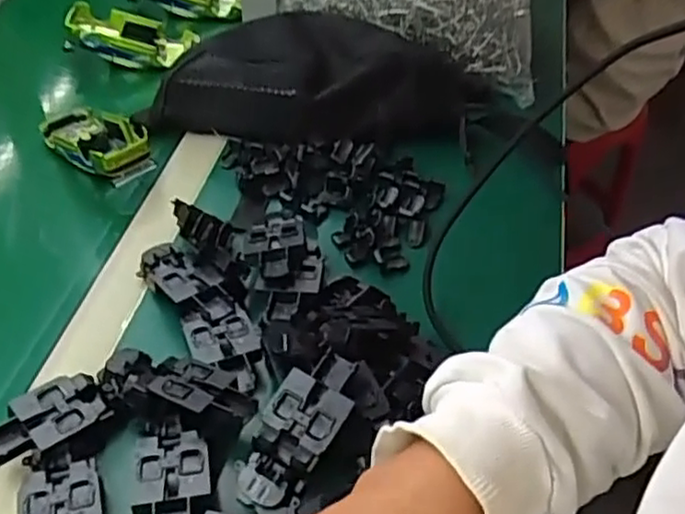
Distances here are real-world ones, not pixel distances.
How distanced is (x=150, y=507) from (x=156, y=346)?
151mm

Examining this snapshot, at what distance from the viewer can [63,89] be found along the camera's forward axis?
2.426 feet

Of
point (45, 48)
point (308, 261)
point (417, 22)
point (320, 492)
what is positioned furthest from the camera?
point (45, 48)

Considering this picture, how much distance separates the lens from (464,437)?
280 millimetres

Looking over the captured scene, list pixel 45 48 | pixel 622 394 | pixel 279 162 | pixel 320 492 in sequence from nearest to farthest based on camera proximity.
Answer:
pixel 622 394
pixel 320 492
pixel 279 162
pixel 45 48

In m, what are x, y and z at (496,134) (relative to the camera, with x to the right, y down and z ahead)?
(0.139, -0.110, 0.647)

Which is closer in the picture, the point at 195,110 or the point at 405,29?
the point at 195,110

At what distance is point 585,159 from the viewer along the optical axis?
1.21 metres

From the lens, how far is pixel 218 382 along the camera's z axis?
1.372 feet

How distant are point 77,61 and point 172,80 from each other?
0.587ft

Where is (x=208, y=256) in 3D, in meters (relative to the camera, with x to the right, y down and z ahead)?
(-0.095, 0.000, 0.484)

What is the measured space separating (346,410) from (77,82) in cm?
51.9

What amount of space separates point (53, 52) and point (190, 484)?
0.68m

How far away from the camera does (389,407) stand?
1.372ft

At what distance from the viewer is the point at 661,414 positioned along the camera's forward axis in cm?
32.4

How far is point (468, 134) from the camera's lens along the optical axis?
63.5 cm

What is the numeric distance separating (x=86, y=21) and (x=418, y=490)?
0.66m

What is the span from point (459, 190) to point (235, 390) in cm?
27.1

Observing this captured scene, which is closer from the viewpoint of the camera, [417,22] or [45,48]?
[417,22]

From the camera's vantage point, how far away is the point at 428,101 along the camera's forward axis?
0.64m

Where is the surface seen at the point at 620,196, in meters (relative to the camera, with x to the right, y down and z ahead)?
(0.636, -0.136, 1.645)

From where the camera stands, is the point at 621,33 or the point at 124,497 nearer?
the point at 124,497

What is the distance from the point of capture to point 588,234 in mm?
1654
